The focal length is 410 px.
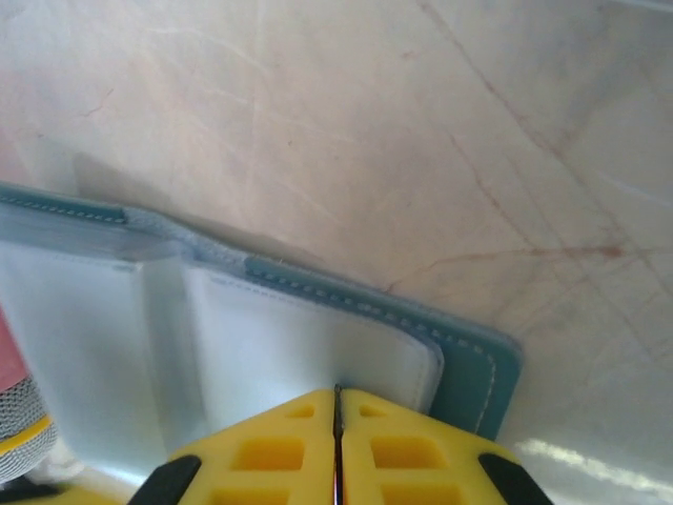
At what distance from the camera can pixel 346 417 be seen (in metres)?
0.07

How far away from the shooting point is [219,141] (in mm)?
86

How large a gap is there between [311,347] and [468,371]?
0.104ft

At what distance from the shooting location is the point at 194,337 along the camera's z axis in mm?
103

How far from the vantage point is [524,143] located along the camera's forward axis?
2.25 inches

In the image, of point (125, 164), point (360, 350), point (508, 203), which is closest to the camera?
point (508, 203)

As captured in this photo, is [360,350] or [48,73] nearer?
[360,350]

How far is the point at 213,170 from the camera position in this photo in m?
0.09

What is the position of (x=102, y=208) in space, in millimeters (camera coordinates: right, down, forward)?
(-59, -12, 106)

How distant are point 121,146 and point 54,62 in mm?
27

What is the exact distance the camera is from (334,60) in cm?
6.6

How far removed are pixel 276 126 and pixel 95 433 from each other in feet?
0.38

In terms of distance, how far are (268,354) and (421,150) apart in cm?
5.6

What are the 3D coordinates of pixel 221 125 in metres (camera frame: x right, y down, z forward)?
(-0.022, -0.026, 0.084)

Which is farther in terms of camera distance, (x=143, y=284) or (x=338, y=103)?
(x=143, y=284)

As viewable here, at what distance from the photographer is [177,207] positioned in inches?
4.03

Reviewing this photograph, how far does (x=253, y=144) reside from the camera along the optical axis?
82mm
